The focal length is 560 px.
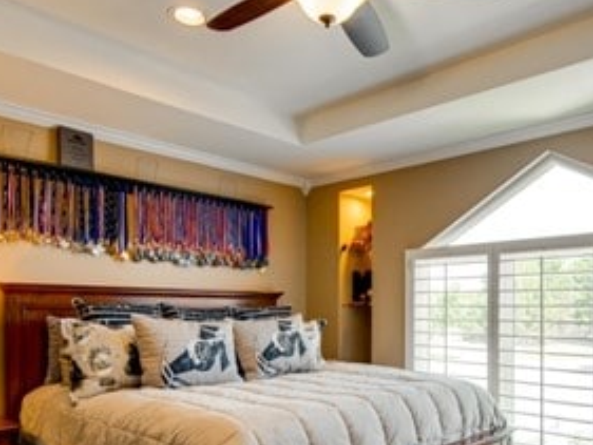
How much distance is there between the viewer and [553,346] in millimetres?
3270

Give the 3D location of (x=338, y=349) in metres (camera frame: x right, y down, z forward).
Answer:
(0.39, 1.13, 4.80)

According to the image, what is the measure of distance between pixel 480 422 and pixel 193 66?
261cm

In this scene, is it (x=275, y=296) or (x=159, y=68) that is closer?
(x=159, y=68)

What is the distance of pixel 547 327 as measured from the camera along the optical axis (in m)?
3.32

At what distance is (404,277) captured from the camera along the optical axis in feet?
14.1

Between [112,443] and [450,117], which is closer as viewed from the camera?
[112,443]

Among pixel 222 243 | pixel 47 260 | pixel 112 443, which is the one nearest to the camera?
pixel 112 443

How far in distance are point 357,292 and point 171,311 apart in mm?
1854

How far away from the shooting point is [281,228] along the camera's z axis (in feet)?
16.5

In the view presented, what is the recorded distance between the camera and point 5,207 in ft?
11.5

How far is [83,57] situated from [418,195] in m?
2.42

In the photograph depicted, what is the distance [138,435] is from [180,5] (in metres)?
1.94

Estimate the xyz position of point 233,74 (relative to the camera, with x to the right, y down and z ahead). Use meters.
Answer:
(-0.35, -0.84, 3.59)

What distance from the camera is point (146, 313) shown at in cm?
368

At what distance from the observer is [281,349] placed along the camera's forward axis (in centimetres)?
349

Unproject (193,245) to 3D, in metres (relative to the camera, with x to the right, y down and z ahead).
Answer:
(-0.74, 0.21, 4.29)

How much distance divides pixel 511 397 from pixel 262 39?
262 centimetres

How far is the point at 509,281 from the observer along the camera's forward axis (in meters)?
3.60

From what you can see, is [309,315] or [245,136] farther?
[309,315]

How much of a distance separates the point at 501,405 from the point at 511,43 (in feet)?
7.21

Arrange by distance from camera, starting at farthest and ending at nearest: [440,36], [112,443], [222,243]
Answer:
[222,243]
[440,36]
[112,443]

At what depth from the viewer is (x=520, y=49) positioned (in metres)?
2.95
